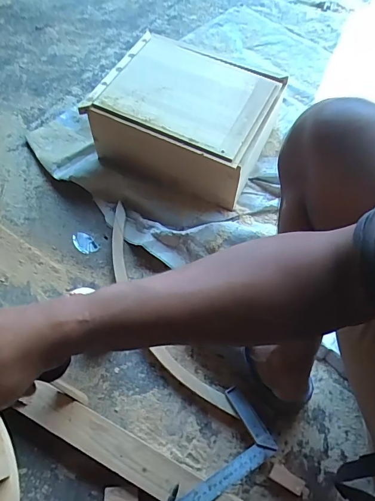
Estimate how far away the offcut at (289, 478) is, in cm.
64.2
